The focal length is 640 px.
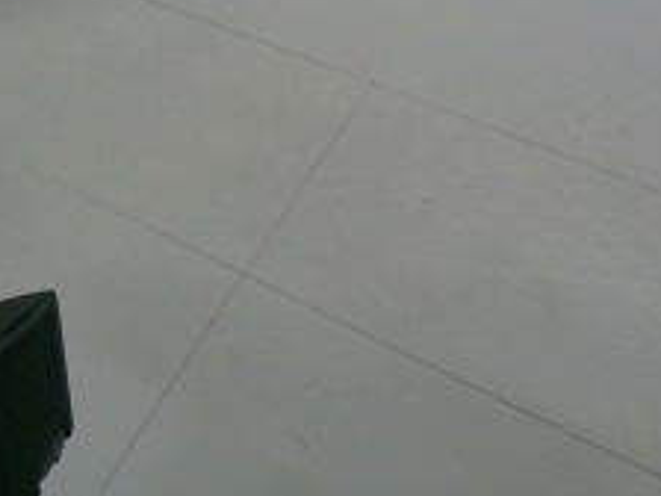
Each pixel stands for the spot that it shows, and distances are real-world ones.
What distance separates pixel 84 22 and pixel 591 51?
0.676 feet

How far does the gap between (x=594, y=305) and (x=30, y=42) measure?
240 millimetres

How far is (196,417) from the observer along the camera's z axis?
0.19 meters

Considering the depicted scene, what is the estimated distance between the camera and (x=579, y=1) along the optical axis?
0.27 metres

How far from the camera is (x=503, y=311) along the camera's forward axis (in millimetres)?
204

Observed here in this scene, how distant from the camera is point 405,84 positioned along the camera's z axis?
0.25m

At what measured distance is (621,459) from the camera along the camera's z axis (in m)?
0.18

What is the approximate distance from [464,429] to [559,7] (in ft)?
0.59

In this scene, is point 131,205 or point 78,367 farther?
point 131,205

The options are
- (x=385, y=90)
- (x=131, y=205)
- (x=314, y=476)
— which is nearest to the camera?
(x=314, y=476)

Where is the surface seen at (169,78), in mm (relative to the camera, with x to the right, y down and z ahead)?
(-63, -66, 254)

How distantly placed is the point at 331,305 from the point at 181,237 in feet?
0.19

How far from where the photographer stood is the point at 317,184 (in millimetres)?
228

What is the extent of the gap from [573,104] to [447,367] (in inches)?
4.54

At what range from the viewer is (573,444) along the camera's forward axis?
18.3 cm

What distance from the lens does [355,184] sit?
0.23 meters

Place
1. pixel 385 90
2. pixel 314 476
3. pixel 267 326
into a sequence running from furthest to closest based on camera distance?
pixel 385 90
pixel 267 326
pixel 314 476

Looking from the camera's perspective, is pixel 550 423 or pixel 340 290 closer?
pixel 550 423

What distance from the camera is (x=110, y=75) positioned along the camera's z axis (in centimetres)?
25.6

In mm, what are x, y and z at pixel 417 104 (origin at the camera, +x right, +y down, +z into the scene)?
(32, -53, 244)

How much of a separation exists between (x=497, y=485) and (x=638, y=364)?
0.192 feet

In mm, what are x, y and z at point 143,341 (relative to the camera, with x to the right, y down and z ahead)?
(-59, 30, 200)
